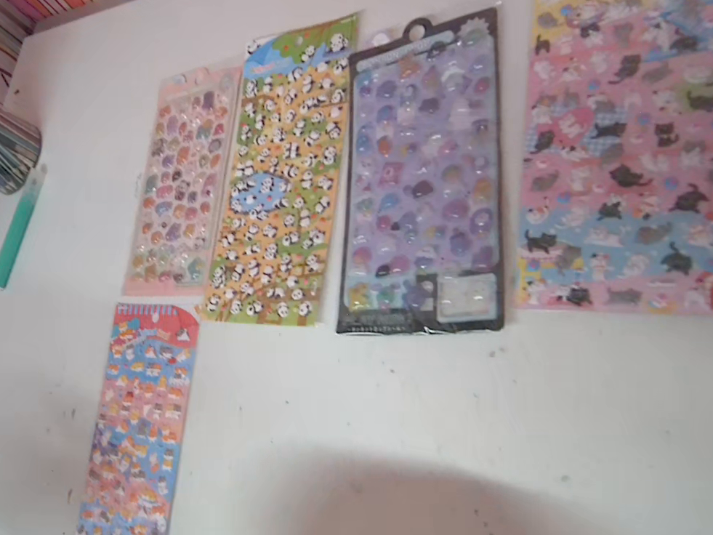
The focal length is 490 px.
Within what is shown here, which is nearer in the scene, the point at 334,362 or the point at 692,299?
the point at 692,299

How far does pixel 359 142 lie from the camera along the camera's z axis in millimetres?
358

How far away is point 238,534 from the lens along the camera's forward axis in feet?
0.97

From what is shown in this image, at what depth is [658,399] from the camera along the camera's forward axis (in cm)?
25.6

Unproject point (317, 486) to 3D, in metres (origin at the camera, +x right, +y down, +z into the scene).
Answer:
(-0.025, 0.125, 0.290)

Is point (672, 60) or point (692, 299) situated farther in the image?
point (672, 60)

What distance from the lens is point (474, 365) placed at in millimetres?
286

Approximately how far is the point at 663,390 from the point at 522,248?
90mm

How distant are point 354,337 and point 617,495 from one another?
148 mm

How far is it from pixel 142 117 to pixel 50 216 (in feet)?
0.47

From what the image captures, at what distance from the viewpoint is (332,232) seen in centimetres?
34.5

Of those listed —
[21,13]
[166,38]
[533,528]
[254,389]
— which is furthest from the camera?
[21,13]

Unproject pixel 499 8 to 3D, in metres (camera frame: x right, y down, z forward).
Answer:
(0.086, -0.153, 0.356)

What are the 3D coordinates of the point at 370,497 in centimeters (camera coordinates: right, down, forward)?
(0.6, 12.3, 27.9)

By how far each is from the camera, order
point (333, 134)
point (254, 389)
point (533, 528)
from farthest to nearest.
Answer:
point (333, 134)
point (254, 389)
point (533, 528)

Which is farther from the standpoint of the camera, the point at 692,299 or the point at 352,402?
the point at 352,402

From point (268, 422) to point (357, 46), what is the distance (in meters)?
0.27

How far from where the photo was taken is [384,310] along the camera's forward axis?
312mm

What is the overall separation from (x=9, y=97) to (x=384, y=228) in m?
0.57

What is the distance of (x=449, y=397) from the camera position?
28.5 centimetres

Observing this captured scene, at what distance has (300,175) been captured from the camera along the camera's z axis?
1.217 ft

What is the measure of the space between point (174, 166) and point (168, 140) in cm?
3.0

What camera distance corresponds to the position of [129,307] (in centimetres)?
39.0
